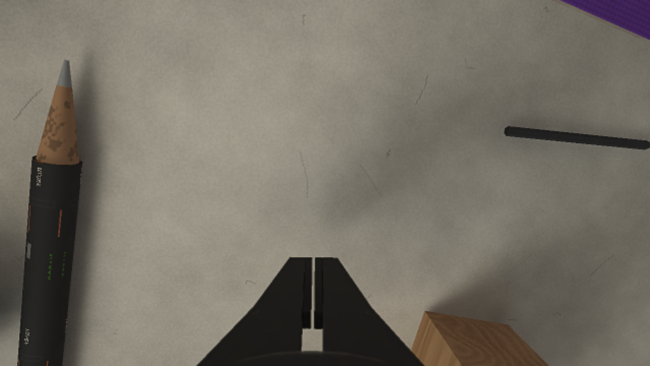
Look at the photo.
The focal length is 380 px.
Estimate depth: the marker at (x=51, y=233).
11.9 centimeters, roughly.
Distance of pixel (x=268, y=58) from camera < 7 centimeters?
no
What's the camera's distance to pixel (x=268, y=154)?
About 13.5 centimeters.
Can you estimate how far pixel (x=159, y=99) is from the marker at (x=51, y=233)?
Straight line: 5.4 centimeters.
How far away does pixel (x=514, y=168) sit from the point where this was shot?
Its depth is about 14.9 centimeters.
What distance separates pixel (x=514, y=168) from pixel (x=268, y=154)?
Close to 9.6 centimeters.
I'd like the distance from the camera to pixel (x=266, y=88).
12.9 centimeters from the camera.
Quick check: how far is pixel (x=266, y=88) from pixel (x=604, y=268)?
I'd say 16.4 centimeters.
